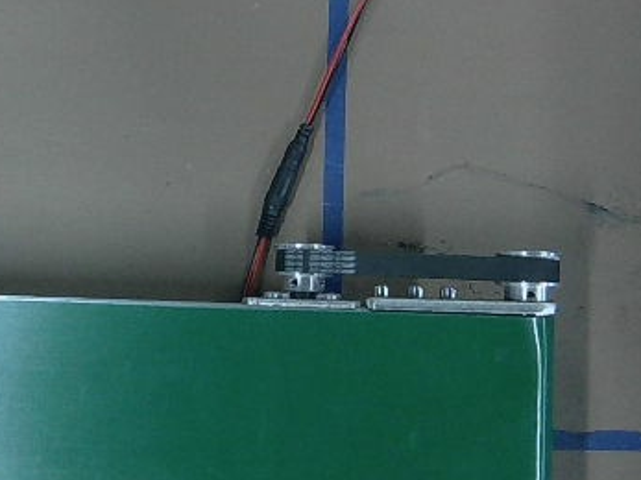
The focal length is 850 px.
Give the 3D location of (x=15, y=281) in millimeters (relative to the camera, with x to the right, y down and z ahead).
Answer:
(-150, 20, 418)

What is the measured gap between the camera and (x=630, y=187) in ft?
1.423

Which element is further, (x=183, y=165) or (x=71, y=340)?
(x=183, y=165)

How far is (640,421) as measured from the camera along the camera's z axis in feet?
1.404

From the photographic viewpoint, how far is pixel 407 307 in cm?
36.2

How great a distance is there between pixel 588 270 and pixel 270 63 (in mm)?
190

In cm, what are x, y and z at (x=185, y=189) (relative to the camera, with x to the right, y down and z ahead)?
(-6.7, -2.5, 42.4)

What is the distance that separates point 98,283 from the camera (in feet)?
1.377

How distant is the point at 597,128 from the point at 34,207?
285 millimetres

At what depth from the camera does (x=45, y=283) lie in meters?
0.418

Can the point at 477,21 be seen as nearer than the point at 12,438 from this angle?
No

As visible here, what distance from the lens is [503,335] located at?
0.362 metres

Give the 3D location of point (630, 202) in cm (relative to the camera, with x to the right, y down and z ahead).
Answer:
(15.6, -1.9, 43.3)

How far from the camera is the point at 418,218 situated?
42.8 cm

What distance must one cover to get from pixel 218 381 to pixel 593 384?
0.630 feet

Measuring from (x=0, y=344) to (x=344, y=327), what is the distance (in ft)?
0.476

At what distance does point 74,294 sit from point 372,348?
0.155 meters

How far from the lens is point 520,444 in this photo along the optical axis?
36.1 centimetres

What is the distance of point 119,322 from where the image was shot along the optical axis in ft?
1.179

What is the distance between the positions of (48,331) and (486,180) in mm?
222

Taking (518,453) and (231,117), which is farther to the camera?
(231,117)
